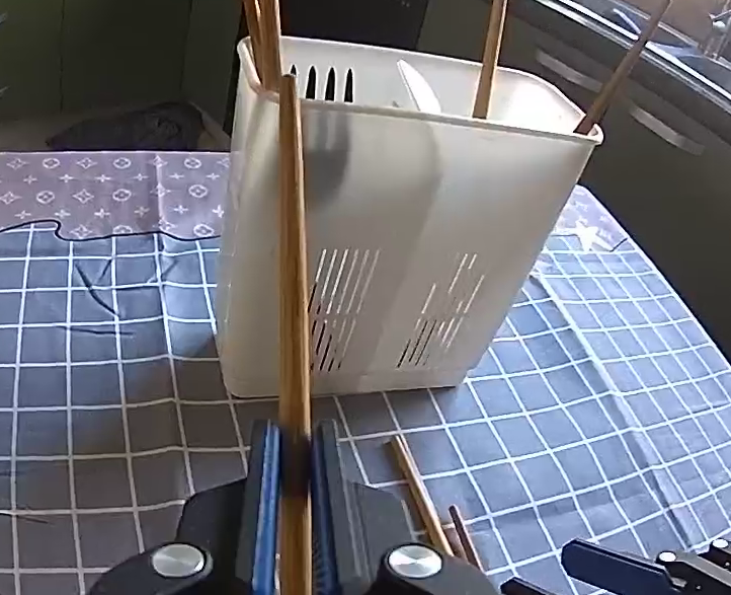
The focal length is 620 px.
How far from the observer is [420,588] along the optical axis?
7.6cm

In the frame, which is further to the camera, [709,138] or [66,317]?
[709,138]

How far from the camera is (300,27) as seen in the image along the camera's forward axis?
1.376m

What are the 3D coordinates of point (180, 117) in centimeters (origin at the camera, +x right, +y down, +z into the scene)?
(-58.6, -58.2, 188.5)

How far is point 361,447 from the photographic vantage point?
29.7 centimetres

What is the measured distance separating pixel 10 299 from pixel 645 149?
2.803 feet

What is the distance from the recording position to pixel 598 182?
935mm

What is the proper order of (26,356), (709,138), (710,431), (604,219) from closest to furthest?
(26,356) < (710,431) < (604,219) < (709,138)

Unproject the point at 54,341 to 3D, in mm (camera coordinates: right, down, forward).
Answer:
(-160, 23, 293)

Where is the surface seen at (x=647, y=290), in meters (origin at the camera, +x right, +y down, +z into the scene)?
(0.233, -0.005, 0.476)

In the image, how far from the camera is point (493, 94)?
0.278 metres

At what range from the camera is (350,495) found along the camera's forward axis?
0.097 meters

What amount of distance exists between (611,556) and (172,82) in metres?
1.957

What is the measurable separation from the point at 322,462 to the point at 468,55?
3.503 ft

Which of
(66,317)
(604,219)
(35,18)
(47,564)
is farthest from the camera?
(35,18)

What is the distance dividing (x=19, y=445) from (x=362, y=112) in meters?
0.205

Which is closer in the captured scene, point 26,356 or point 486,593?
point 486,593

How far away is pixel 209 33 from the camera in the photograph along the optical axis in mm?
1676

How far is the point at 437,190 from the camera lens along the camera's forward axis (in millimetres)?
234

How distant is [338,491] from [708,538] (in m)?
0.308

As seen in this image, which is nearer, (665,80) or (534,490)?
(534,490)

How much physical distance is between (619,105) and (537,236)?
2.358ft

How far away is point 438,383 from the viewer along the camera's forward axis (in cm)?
33.4
